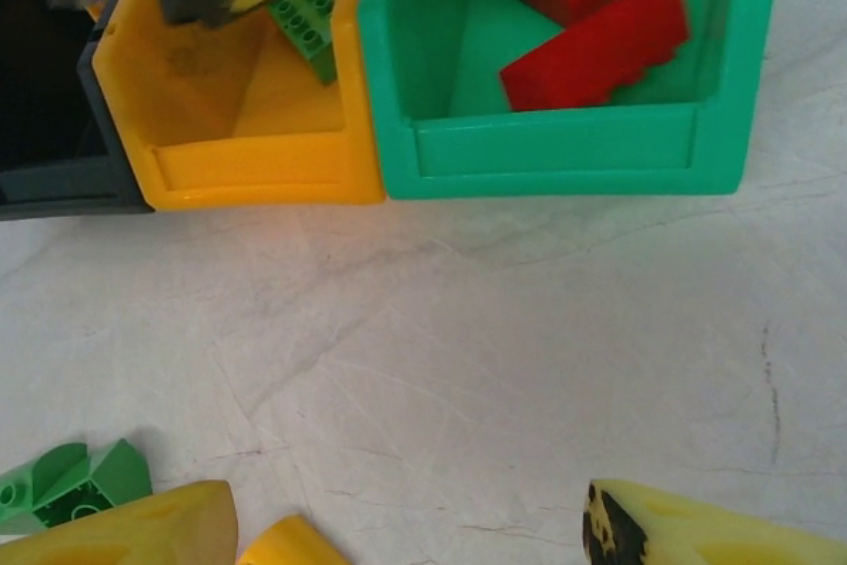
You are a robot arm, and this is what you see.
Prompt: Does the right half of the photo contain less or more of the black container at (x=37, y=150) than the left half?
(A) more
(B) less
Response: (B)

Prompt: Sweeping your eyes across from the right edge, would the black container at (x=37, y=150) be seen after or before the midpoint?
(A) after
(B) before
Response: (A)

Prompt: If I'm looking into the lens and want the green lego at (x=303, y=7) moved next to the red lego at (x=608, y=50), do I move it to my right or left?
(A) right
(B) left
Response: (B)

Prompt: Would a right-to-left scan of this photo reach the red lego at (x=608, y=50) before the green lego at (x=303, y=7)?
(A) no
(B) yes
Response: (B)

